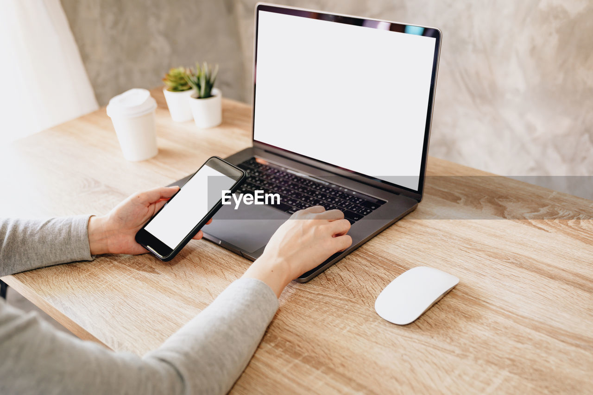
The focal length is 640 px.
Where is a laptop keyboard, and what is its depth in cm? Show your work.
Location: (305, 191)
Edge pixels: (238, 166), (376, 209)
Size in the image = √((376 − 238)² + (209 − 166)²) = 145 px
Actual size ≈ 20.3 cm
Depth = focal length × actual size / size in the image = 640 × 20.3 / 145 = 89.6 cm
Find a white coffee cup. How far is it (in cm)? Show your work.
Location: (135, 123)
Edge pixels: (129, 90), (141, 160)
Size in the image = √((141 − 129)² + (160 − 90)²) = 71 px
Actual size ≈ 11.4 cm
Depth = focal length × actual size / size in the image = 640 × 11.4 / 71 = 102.8 cm
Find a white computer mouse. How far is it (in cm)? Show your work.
Location: (413, 294)
Edge pixels: (377, 313), (454, 276)
Size in the image = √((454 − 377)² + (313 − 276)²) = 85 px
Actual size ≈ 9.7 cm
Depth = focal length × actual size / size in the image = 640 × 9.7 / 85 = 73.0 cm
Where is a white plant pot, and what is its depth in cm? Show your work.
Location: (207, 109)
Edge pixels: (198, 127), (217, 89)
Size in the image = √((217 − 198)² + (127 − 89)²) = 42 px
Actual size ≈ 7.6 cm
Depth = focal length × actual size / size in the image = 640 × 7.6 / 42 = 115.8 cm
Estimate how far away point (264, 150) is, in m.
1.025
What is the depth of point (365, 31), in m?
0.848
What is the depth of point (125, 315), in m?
0.734
